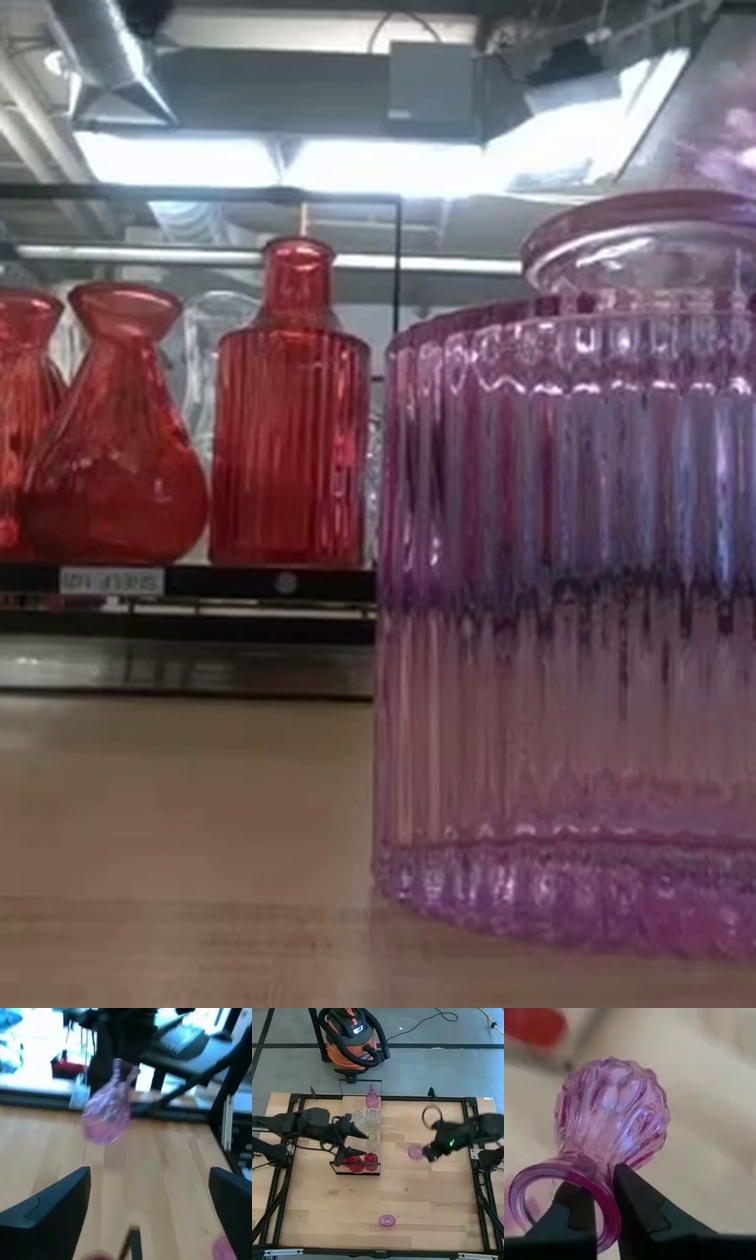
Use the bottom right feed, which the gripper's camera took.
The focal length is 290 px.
### Taking the spot at pixel (618, 1145) as the reference, how far behind it is the spot at pixel (557, 1024) in depth? Roughly is fine. Write numbers in words.
nineteen centimetres

### nearer the camera? the spot at pixel (517, 1079) or the pink bulb-shaped vase at (614, 1115)
the pink bulb-shaped vase at (614, 1115)

### Is distance camera to the spot at pixel (741, 1035) smaller than 80 centimetres?
yep

### What's the depth to the spot at pixel (699, 1184)? Roughly is fine. Write numbers in words.
thirty-five centimetres

### I need the actual distance from the pink bulb-shaped vase at (614, 1115) to the spot at pixel (557, 1024), not the on-screen one. Roughly is fine. Write numbers in words.
twenty-four centimetres

